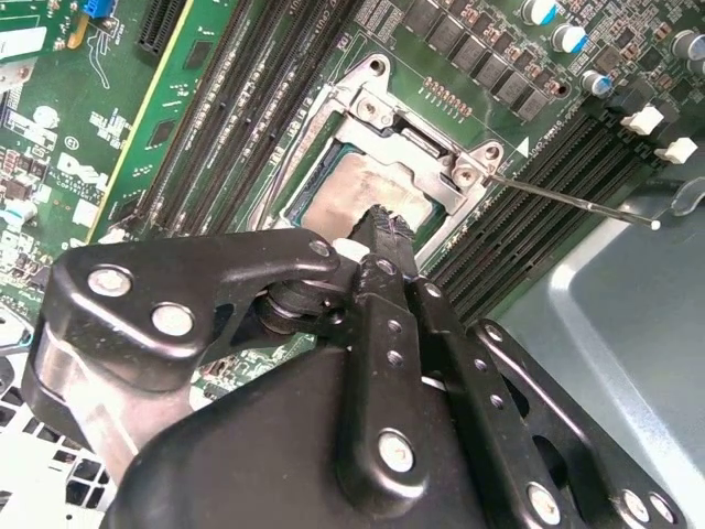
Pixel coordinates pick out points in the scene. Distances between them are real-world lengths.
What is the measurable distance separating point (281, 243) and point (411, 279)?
0.152 ft

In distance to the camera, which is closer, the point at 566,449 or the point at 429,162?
the point at 566,449

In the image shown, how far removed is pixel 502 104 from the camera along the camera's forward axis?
0.162 metres

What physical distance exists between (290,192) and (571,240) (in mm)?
126

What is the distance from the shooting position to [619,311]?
0.557 ft

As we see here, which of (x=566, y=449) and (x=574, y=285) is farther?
(x=574, y=285)

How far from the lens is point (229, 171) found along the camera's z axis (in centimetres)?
17.3

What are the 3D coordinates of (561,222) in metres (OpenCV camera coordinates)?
(0.091, -0.018, 0.189)

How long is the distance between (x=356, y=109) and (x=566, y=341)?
0.126 metres

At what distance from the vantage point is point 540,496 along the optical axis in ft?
0.217

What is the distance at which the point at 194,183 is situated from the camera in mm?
174

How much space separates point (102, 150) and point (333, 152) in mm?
90

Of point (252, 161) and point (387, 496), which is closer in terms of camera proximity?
point (387, 496)

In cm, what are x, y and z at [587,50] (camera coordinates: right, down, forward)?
(8.4, -7.5, 15.2)

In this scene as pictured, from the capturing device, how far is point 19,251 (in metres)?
0.193

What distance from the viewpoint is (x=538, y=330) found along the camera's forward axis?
195mm

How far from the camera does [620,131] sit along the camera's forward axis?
0.155 metres

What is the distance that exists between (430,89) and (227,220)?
0.317 feet

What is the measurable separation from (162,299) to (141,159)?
0.313 feet

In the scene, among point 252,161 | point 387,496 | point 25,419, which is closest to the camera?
point 387,496

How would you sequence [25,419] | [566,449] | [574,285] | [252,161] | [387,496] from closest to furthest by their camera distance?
1. [387,496]
2. [566,449]
3. [252,161]
4. [574,285]
5. [25,419]

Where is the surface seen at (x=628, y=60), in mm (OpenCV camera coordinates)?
(99, -72, 154)

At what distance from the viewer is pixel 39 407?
75 mm
